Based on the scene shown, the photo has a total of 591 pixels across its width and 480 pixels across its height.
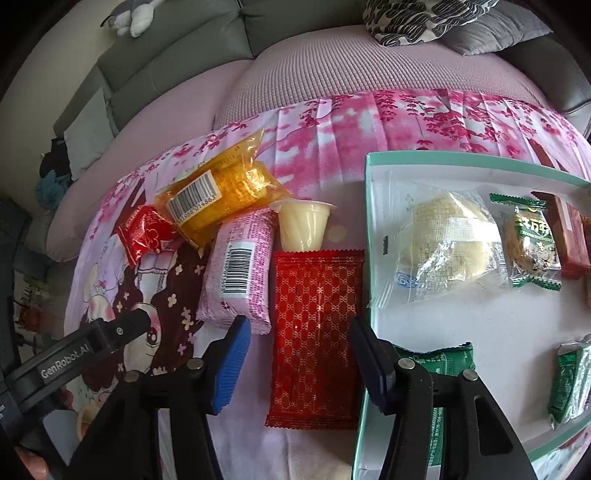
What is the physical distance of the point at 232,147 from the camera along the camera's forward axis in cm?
14.7

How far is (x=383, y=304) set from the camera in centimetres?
11.5

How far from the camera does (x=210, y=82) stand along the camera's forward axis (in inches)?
18.83

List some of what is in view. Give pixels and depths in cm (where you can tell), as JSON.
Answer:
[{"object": "mint-rimmed tray", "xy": [371, 221], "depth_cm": 13.5}, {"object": "pink packet", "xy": [238, 273], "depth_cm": 14.4}, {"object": "flat red patterned packet", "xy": [315, 332], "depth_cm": 13.2}, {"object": "clear-bagged bun", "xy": [443, 247]}, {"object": "yellow packet", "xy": [221, 195], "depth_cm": 15.0}, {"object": "dark red bar", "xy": [569, 236]}]

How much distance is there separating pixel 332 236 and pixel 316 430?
0.459 feet

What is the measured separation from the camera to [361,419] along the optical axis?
10.2 centimetres

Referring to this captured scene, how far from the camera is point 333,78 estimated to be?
0.265 metres

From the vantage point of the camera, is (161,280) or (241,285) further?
(161,280)

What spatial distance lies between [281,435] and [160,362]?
133mm

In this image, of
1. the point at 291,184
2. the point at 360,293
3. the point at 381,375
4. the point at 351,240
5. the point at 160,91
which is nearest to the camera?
the point at 381,375

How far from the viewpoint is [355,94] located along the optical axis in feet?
0.769

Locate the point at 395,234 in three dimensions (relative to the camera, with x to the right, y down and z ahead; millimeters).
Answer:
(55, -15, 122)

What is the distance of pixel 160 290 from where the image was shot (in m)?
0.202

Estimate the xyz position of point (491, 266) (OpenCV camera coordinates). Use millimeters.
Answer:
(108, 3, 94)

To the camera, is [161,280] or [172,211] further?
[161,280]

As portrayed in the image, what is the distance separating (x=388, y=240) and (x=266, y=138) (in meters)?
0.196

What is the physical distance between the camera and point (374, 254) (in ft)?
0.406

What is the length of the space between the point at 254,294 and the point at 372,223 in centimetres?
8.5
